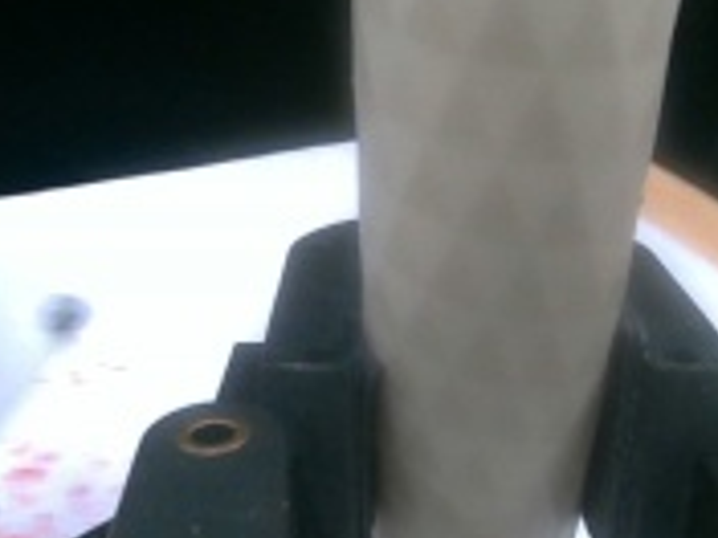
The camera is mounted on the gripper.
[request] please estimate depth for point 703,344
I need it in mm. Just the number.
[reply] 80
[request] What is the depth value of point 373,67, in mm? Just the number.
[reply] 69
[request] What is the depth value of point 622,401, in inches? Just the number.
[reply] 3.2
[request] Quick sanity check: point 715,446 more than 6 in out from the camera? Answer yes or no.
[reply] No.
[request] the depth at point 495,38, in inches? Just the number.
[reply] 2.4
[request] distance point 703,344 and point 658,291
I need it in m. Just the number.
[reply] 0.011
